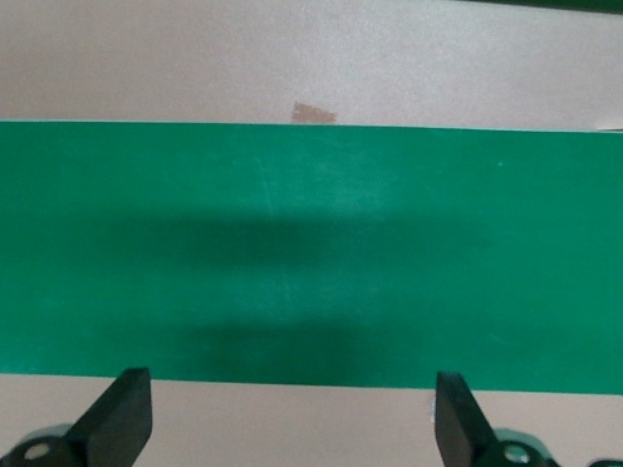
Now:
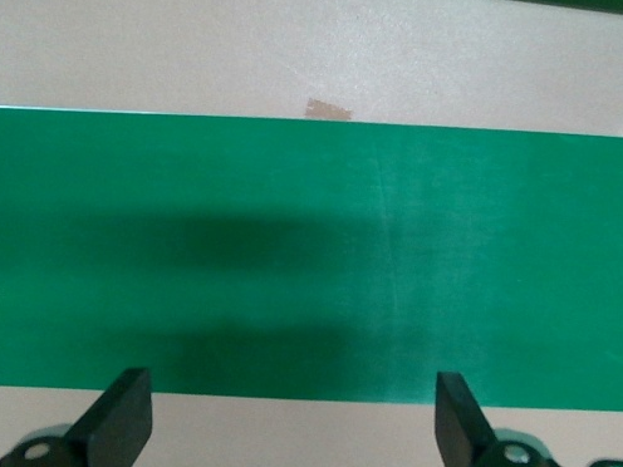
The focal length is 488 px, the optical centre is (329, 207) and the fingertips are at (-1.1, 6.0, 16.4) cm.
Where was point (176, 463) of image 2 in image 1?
[185, 445]
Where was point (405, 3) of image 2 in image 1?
[382, 9]
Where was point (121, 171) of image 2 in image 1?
[119, 176]
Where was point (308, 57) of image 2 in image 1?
[292, 63]
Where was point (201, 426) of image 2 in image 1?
[208, 410]
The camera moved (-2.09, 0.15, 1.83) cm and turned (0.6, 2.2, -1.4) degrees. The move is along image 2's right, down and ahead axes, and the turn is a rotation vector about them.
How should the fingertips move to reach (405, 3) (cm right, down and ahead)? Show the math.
Same point in image 1: (382, 9)
Lens distortion: small
With the camera's turn undone = (382, 9) rotated by (-0.6, -2.2, 1.4) degrees = (368, 17)
Shift in x = 368 − 405 = -37 px
Pixels from centre = 368 − 329 = 39 px
Depth = (focal length × move right − pixels from centre × move ahead) ÷ shift = (488 × (-2.09) − 39 × 1.83) ÷ (-37) = (-1019.92 − 71.37) ÷ (-37) = -1091.29 ÷ (-37) = 29.5 cm
Right of the camera ≈ 4.6 cm
Down from the camera ≈ -12.5 cm
From the fingertips = (right, down, depth) − fingertips = (4.6, -12.5, 29.5) − (-1.1, 6.0, 16.4) = (5.7, -18.5, 13.1) cm
Between the fingers? no
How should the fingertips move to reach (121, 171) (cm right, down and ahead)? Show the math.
Same point in image 1: (119, 176)
Lens distortion: small
With the camera's turn undone = (119, 176) rotated by (-0.6, -2.2, 1.4) degrees = (97, 175)
Shift in x = 97 − 121 = -24 px
Pixels from centre = 97 − 329 = -232 px
Depth = (focal length × move right − pixels from centre × move ahead) ÷ shift = (488 × (-2.09) − (-232) × 1.83) ÷ (-24) = (-1019.92 − (-424.56)) ÷ (-24) = -595.36 ÷ (-24) = 24.8 cm
Right of the camera = (x − centre x) × depth ÷ focal length = (121 − 329) × 24.8 ÷ 488 = -10.6 cm
Down from the camera = (y − centre y) × depth ÷ focal length = (171 − 207) × 24.8 ÷ 488 = -1.8 cm
From the fingertips = (right, down, depth) − fingertips = (-10.6, -1.8, 24.8) − (-1.1, 6.0, 16.4) = (-9.5, -7.8, 8.4) cm
Between the fingers? no
